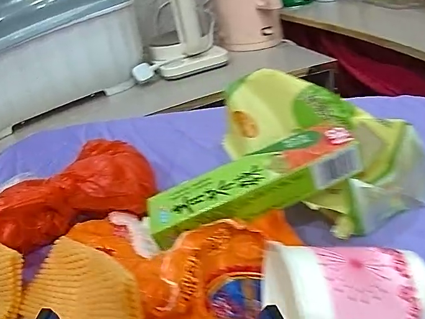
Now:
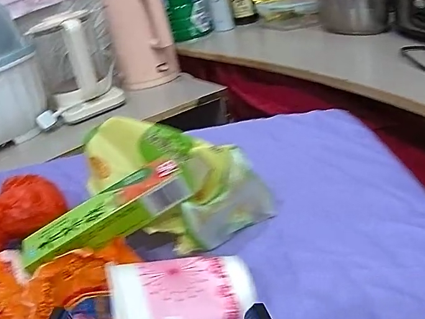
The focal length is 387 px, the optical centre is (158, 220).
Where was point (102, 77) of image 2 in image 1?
[204, 33]
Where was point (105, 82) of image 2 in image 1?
[208, 39]
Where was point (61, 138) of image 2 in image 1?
[157, 94]
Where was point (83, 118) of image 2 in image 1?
[183, 74]
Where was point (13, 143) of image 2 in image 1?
[105, 94]
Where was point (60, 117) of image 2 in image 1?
[158, 71]
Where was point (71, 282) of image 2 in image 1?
[216, 258]
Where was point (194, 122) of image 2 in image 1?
hidden
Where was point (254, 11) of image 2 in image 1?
out of view
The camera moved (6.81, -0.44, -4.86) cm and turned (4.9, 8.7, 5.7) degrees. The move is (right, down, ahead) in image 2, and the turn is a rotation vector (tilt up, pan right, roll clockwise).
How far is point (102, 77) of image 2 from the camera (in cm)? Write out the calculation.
Match in image 1: (204, 33)
Lens distortion: too large to triangulate
Depth ≈ 79.4 cm
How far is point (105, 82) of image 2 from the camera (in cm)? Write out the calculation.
Match in image 1: (208, 39)
Lens distortion: too large to triangulate
Depth ≈ 79.5 cm
